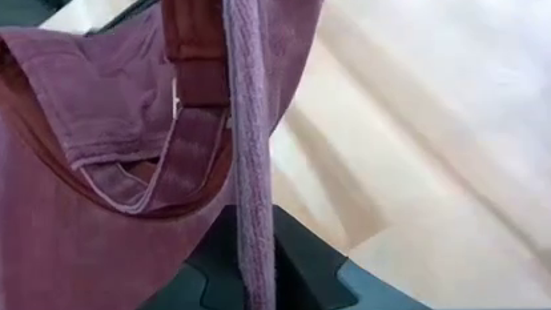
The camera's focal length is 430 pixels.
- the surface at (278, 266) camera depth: 0.081 m.
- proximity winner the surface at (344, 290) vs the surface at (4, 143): The surface at (344, 290).
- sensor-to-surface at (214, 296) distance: 0.062 m.
